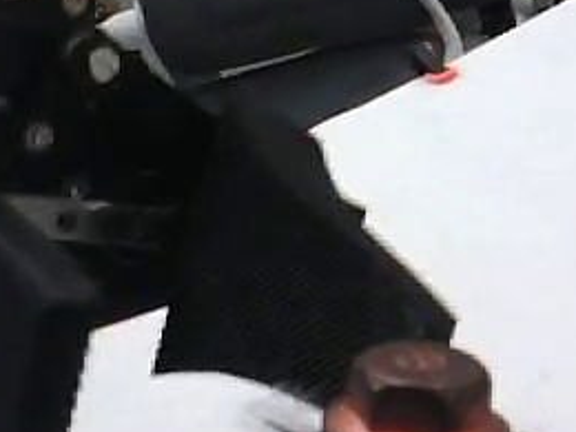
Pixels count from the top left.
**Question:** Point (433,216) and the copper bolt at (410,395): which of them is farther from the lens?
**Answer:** point (433,216)

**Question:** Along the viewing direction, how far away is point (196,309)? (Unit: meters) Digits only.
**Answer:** 0.226

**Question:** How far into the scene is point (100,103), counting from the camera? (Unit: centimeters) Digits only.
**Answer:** 21.9

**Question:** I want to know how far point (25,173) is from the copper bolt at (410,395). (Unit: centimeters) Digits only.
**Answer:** 12.7

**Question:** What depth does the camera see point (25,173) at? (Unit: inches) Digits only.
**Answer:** 8.4

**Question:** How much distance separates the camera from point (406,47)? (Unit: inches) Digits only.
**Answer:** 62.7

